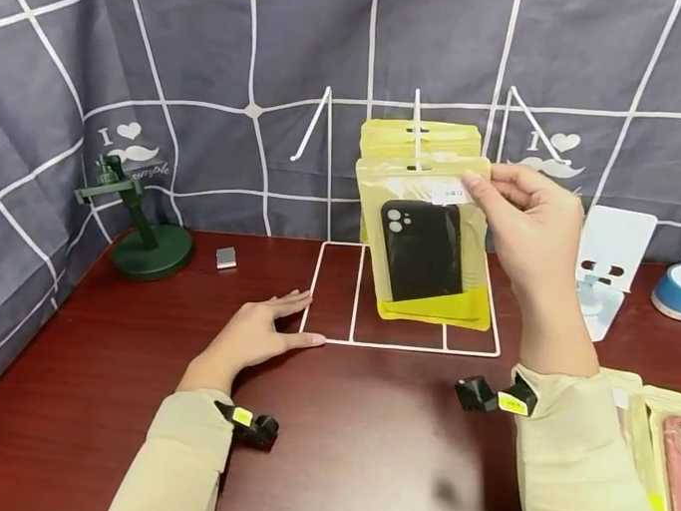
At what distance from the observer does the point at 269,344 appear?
0.572 metres

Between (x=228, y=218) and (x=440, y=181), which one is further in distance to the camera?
(x=228, y=218)

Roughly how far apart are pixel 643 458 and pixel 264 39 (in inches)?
26.01

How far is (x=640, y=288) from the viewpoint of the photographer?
2.269ft

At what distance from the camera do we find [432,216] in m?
0.443

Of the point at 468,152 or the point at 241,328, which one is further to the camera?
the point at 241,328

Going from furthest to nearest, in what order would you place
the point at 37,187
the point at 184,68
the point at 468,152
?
the point at 184,68 → the point at 37,187 → the point at 468,152

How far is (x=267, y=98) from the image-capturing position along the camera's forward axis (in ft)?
1.999

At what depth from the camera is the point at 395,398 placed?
1.829 feet

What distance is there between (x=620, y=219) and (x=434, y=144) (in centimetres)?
27.4

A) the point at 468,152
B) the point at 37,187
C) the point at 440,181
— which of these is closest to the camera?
the point at 440,181

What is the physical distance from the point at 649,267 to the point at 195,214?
72.4 cm

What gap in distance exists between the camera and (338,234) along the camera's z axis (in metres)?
0.778

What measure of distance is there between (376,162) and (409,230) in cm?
8.0

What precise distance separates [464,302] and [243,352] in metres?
0.257

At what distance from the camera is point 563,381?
1.178 feet

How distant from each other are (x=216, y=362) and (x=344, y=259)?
0.289m

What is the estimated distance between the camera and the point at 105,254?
0.757 metres

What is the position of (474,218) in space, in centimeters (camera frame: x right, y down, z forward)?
(12.1, -3.8, 43.1)

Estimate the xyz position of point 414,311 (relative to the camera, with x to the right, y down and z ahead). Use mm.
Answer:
(80, 67, 517)

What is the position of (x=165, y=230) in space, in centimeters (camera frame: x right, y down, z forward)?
(-28.9, -4.6, 77.5)

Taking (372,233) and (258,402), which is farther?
(258,402)

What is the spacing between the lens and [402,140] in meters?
0.484
